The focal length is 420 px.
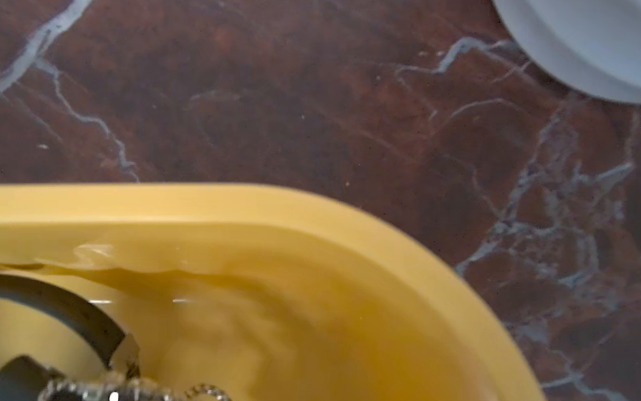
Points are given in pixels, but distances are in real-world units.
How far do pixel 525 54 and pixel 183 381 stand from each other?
14.0 centimetres

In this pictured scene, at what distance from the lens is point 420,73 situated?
0.146m

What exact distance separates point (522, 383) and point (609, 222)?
99mm

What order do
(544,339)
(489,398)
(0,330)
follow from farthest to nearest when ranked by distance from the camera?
(544,339)
(0,330)
(489,398)

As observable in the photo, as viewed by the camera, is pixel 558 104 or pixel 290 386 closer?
pixel 290 386

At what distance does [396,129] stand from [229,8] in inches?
2.54

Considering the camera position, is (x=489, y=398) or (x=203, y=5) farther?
(x=203, y=5)

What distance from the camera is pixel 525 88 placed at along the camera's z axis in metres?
0.149

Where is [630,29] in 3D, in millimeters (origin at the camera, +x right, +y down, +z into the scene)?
(67, -34, 114)

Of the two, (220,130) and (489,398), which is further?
(220,130)

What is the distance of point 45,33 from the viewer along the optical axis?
131 mm

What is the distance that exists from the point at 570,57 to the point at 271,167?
8.6 cm

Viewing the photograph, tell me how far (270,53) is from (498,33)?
0.233 ft

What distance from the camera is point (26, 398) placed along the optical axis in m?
0.075

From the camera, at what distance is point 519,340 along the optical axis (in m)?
0.135

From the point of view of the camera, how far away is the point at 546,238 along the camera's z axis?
14.1 cm

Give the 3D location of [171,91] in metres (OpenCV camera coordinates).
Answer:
(-0.049, -0.032, 0.134)

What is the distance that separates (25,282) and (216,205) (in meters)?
0.067

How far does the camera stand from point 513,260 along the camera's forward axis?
139mm

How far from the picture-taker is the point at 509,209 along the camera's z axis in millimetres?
142

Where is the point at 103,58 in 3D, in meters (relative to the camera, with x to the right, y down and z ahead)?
(-0.071, -0.043, 0.133)

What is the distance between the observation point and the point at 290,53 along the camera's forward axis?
0.463ft

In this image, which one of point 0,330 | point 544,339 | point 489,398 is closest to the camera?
point 489,398
